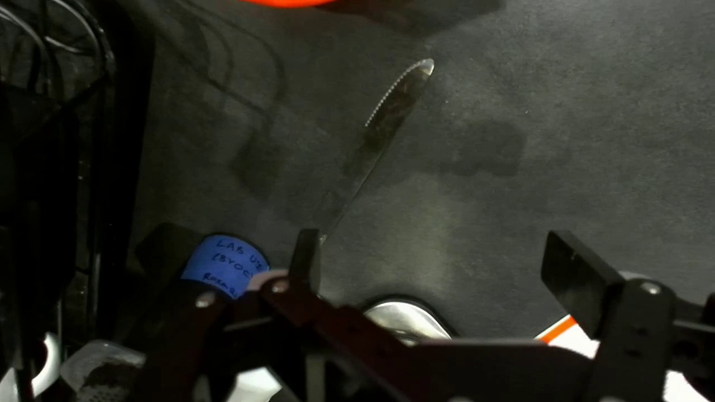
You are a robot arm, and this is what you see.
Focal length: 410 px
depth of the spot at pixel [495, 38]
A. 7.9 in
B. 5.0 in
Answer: A
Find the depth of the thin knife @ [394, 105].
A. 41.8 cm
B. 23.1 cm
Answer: B
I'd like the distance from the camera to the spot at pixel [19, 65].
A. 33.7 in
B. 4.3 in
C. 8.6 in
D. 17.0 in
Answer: C
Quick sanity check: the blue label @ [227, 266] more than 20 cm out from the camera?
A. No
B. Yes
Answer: B
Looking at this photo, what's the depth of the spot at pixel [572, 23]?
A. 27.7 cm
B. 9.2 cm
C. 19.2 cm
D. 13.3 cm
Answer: C
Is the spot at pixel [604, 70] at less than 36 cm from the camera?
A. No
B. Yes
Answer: B
